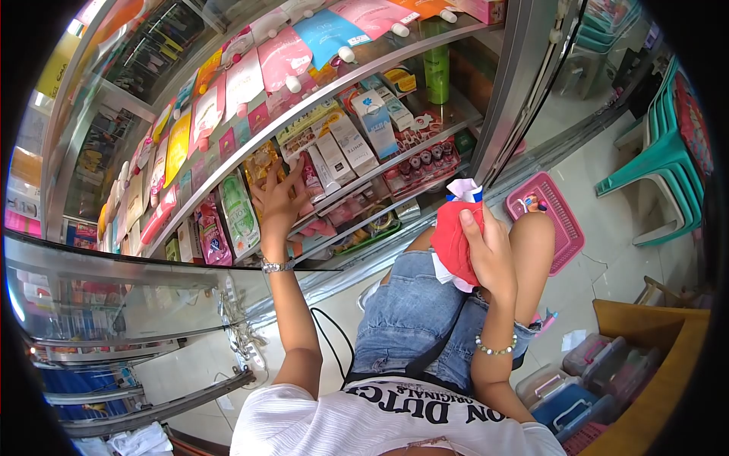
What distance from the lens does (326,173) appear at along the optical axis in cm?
38.4

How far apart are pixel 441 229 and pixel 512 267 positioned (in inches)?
3.93

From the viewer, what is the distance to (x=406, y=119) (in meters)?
0.352

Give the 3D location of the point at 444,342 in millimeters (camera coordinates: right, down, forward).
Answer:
(130, 179, 333)

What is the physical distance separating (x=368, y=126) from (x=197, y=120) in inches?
9.44

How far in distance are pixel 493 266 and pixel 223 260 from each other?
1.609ft

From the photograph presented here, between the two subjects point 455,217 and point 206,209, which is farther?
point 206,209

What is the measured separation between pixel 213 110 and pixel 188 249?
14.61 inches

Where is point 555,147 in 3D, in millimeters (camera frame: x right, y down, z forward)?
(770, -337, 659)

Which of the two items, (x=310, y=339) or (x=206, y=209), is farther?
(x=206, y=209)

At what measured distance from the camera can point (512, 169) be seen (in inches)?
27.86

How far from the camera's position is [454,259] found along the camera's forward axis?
0.265m

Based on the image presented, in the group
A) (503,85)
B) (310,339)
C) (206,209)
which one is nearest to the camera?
(503,85)

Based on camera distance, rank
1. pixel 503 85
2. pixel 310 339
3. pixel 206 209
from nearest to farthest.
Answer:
pixel 503 85 → pixel 310 339 → pixel 206 209

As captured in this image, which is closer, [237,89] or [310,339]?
[237,89]

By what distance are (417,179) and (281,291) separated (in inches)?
13.31

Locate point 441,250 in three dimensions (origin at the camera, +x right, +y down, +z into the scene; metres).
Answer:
(0.090, 0.022, 0.262)

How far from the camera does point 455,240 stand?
254 mm

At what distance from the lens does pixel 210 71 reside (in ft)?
0.844

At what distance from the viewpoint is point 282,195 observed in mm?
338

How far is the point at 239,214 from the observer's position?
0.421 meters

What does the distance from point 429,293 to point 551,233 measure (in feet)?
0.788

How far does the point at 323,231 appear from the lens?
1.925 ft
